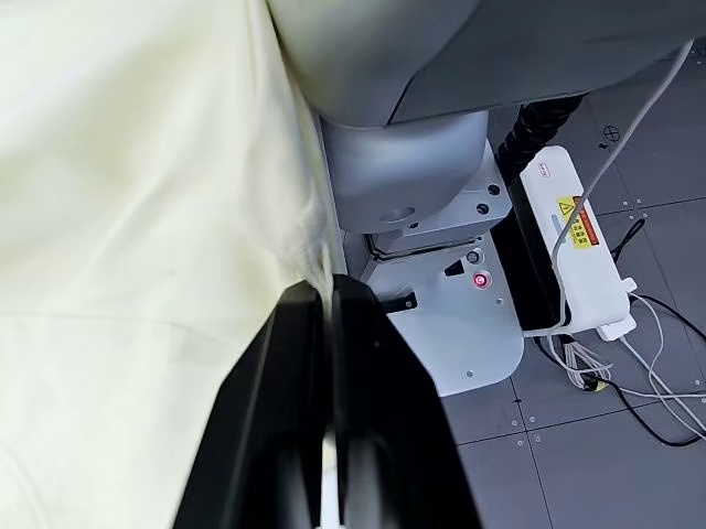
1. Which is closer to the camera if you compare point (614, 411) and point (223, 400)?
point (223, 400)
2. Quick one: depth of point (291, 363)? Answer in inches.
2.5
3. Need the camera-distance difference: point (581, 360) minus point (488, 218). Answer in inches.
23.6
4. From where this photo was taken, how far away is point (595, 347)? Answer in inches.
34.5
